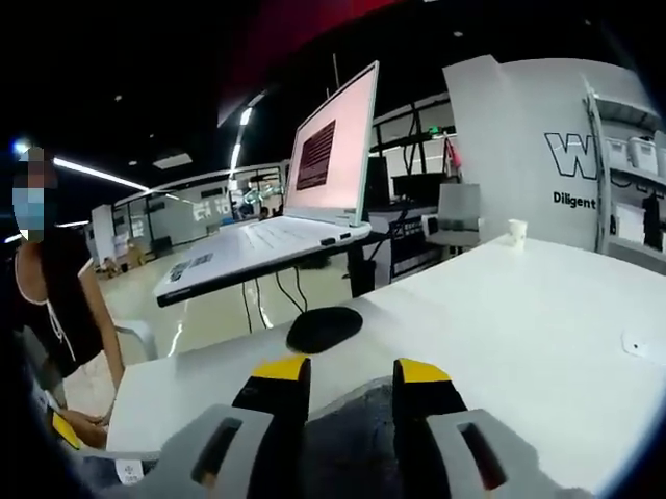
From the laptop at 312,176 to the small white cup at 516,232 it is 60.8 cm.
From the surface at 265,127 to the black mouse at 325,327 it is 462.9 cm.
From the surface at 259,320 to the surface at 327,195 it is 196.1 cm.
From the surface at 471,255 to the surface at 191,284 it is 60.2 cm.
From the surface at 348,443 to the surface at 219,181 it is 631.0 cm.
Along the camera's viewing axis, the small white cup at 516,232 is 52.0 cm out.
